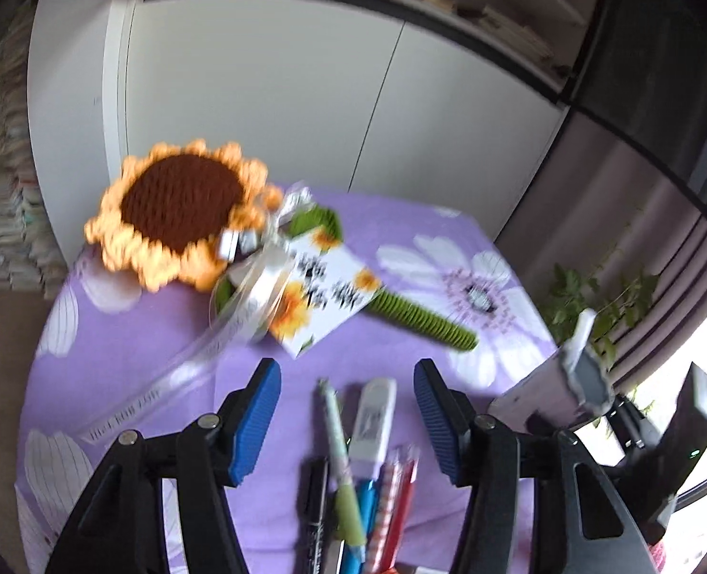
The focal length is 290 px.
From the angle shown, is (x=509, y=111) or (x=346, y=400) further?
(x=509, y=111)

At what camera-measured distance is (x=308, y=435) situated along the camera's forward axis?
0.598ft

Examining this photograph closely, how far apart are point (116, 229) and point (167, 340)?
0.367 ft

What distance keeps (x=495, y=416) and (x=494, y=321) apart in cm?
13.6

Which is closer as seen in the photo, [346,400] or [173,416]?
[173,416]

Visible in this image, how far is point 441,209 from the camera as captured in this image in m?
0.485

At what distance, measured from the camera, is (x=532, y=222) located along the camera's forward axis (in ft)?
2.594

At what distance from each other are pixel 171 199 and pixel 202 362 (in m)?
0.141

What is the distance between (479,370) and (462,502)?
13.3 cm

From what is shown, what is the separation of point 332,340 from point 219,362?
0.315ft

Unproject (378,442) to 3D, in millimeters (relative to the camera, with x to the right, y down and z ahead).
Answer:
(17, 104, 176)

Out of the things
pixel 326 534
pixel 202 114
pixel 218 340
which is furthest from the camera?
pixel 202 114

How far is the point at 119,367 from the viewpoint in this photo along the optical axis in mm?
166

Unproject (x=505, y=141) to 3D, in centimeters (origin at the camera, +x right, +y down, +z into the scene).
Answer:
(39.5, -37.9, 61.9)

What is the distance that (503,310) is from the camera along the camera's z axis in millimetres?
340

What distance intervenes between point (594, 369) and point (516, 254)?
0.787 m

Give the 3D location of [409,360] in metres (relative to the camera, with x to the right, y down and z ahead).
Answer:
(0.050, 0.065, 0.251)

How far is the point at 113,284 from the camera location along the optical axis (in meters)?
0.209

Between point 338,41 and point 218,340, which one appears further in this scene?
point 338,41

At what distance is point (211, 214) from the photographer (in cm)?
23.2

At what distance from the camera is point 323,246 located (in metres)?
0.270

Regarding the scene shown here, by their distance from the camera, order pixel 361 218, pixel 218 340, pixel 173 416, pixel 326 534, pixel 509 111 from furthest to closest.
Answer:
pixel 509 111, pixel 361 218, pixel 218 340, pixel 173 416, pixel 326 534

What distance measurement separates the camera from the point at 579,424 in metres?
0.143
